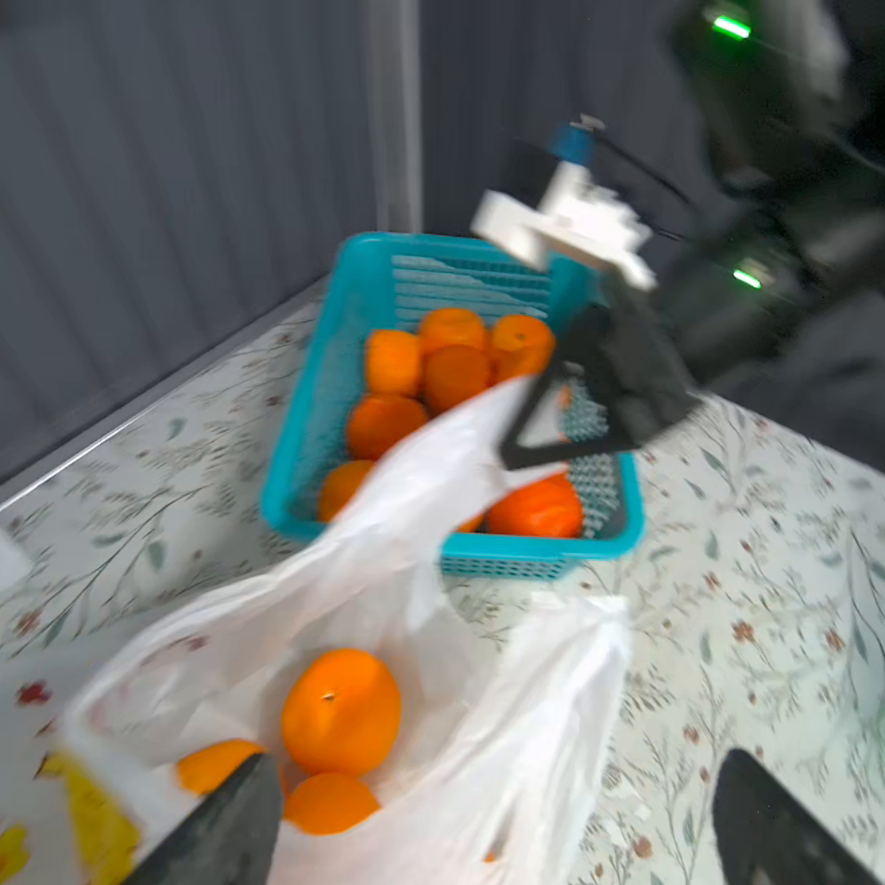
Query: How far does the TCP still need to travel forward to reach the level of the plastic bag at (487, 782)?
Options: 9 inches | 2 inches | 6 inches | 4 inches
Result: 4 inches
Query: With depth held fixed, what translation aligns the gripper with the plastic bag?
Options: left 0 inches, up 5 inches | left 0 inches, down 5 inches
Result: left 0 inches, down 5 inches
